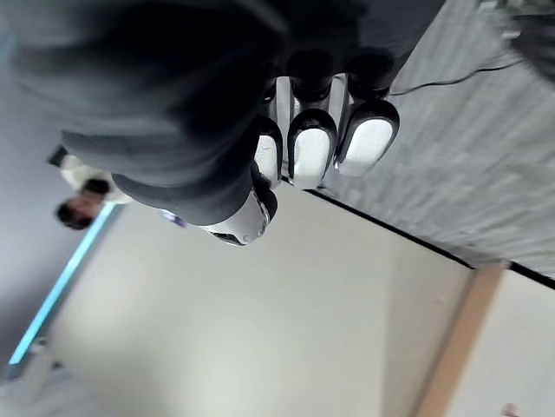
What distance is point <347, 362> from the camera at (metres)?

approx. 1.928 m

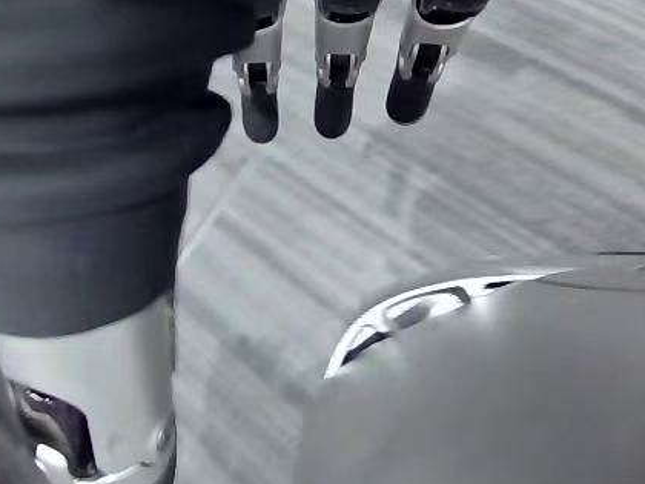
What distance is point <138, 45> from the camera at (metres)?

approx. 0.047 m

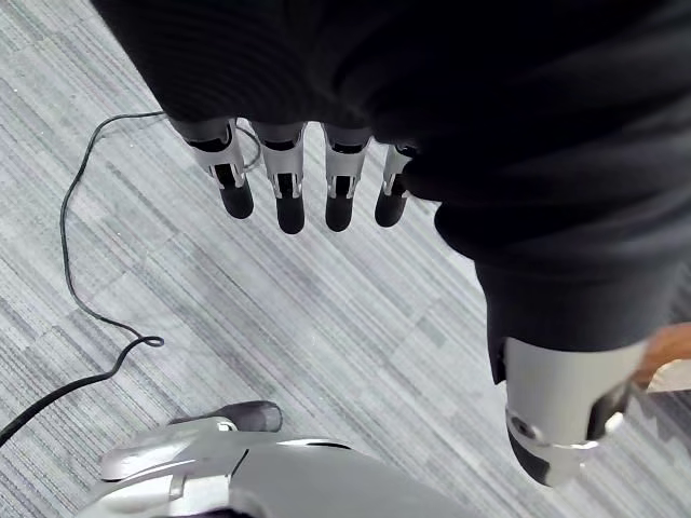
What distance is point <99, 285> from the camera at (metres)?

approx. 0.542 m

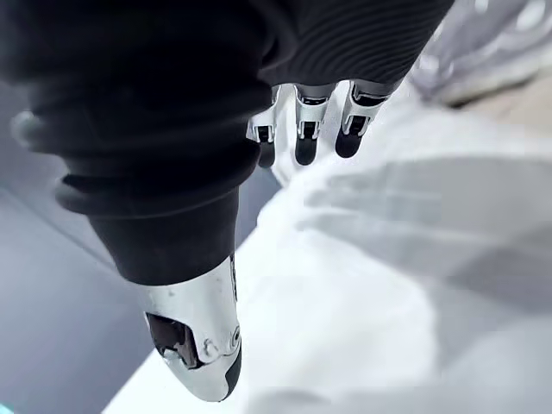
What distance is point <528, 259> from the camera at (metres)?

approx. 0.137 m

